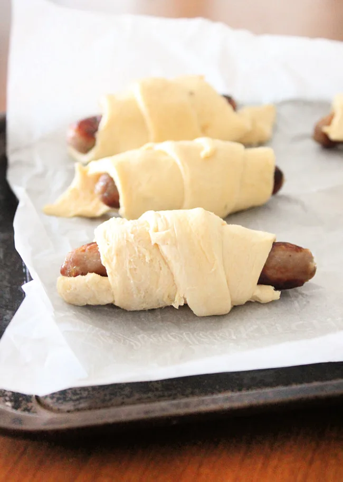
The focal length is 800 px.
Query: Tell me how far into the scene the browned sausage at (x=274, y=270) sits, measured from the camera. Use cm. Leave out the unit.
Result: 31.8
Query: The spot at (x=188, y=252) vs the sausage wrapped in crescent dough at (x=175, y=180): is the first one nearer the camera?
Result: Yep
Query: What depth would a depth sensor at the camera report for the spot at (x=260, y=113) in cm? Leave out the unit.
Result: 46.4
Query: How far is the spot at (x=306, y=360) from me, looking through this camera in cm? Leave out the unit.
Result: 29.1
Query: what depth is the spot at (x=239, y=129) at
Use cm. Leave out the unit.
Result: 44.7
